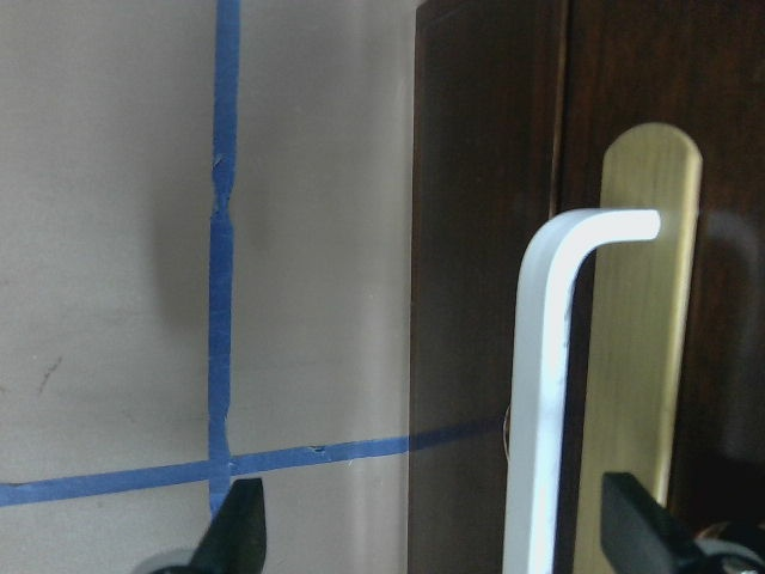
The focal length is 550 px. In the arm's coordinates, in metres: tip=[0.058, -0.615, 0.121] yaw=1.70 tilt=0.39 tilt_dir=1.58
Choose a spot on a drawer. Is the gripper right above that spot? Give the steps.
Drawer: at (477, 299)
Where the gripper would land: (313, 365)
Gap right in the image ~ 0.052 m
Gap up in the image ~ 0.042 m
Image right, in the arm's axes = (cos(yaw), sin(yaw)) = (cos(1.70), sin(1.70)) = (-0.129, 0.992)
Image up, in the arm's axes = (-sin(yaw), cos(yaw)) = (-0.992, -0.129)
Move = gap right * image right + gap up * image up = 0.052 * (-0.129, 0.992) + 0.042 * (-0.992, -0.129) = (-0.048, 0.046) m
New position = tip + move = (0.058, -0.615) + (-0.048, 0.046) = (0.010, -0.569) m
Length of the move = sqrt((-0.048)**2 + 0.046**2) = 0.066 m
Lined up (within 0.02 m)? 0.066 >= 0.02, so no
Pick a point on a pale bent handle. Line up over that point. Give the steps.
Pale bent handle: at (544, 395)
Where the gripper would land: (313, 365)
Gap right in the image ~ 0.018 m
Gap up in the image ~ 0.035 m (measured in the arm's xy plane; from this camera angle, the point appears below the landing spot)
Image right, in the arm's axes = (cos(yaw), sin(yaw)) = (cos(1.70), sin(1.70)) = (-0.129, 0.992)
Image up, in the arm's axes = (-sin(yaw), cos(yaw)) = (-0.992, -0.129)
Move = gap right * image right + gap up * image up = 0.018 * (-0.129, 0.992) + 0.035 * (-0.992, -0.129) = (-0.037, 0.013) m
New position = tip + move = (0.058, -0.615) + (-0.037, 0.013) = (0.021, -0.602) m
Length of the move = sqrt((-0.037)**2 + 0.013**2) = 0.039 m
Already lined up (within 0.02 m)? 0.039 >= 0.02, so no
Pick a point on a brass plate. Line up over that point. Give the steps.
Brass plate: at (653, 359)
Where the gripper would land: (313, 365)
Gap right in the image ~ 0.048 m
Gap up in the image ~ 0.041 m
Image right, in the arm's axes = (cos(yaw), sin(yaw)) = (cos(1.70), sin(1.70)) = (-0.129, 0.992)
Image up, in the arm's axes = (-sin(yaw), cos(yaw)) = (-0.992, -0.129)
Move = gap right * image right + gap up * image up = 0.048 * (-0.129, 0.992) + 0.041 * (-0.992, -0.129) = (-0.047, 0.042) m
New position = tip + move = (0.058, -0.615) + (-0.047, 0.042) = (0.011, -0.573) m
Length of the move = sqrt((-0.047)**2 + 0.042**2) = 0.063 m
Already lined up (within 0.02 m)? 0.063 >= 0.02, so no
